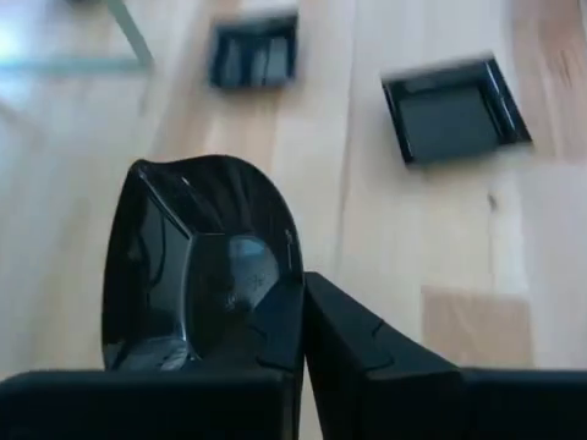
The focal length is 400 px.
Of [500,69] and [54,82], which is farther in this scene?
[54,82]

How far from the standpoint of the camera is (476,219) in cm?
20.8

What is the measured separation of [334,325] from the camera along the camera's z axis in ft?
0.246

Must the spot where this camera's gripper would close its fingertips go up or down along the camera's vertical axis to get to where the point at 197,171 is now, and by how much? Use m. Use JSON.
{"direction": "up", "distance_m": 0.036}

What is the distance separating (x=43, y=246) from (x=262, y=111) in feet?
0.540

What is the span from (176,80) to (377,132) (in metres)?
0.149

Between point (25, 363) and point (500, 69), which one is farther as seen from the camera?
point (500, 69)

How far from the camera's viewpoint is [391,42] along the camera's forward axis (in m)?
0.265

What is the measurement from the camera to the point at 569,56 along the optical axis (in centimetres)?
24.0

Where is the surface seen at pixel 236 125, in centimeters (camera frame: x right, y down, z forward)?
(-3.7, -6.2, 25.7)

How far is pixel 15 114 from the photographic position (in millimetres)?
295

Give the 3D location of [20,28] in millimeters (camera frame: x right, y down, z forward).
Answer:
(-247, -174, 341)

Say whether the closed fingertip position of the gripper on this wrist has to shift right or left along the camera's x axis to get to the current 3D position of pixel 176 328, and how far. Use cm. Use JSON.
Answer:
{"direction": "left", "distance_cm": 4.1}

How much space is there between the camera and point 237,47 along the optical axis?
0.274 meters

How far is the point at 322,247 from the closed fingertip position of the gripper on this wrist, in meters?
0.105

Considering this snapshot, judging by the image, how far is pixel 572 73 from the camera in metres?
0.235

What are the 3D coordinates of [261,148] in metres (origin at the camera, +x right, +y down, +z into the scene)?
(-0.021, -0.044, 0.246)

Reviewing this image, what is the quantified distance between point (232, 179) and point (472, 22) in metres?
0.223

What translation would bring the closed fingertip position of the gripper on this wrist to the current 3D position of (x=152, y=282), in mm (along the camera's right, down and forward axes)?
(-50, 1, 21)

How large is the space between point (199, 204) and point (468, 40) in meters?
0.219

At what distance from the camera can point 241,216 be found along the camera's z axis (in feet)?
0.406

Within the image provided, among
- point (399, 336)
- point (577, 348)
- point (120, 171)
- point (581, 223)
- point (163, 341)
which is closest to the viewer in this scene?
point (399, 336)

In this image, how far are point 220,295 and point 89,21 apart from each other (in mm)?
320

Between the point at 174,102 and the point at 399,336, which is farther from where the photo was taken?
the point at 174,102

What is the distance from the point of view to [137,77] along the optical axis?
0.290 meters

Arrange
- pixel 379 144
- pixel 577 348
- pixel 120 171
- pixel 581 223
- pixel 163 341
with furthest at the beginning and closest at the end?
1. pixel 120 171
2. pixel 379 144
3. pixel 581 223
4. pixel 577 348
5. pixel 163 341

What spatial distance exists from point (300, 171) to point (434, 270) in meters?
0.092
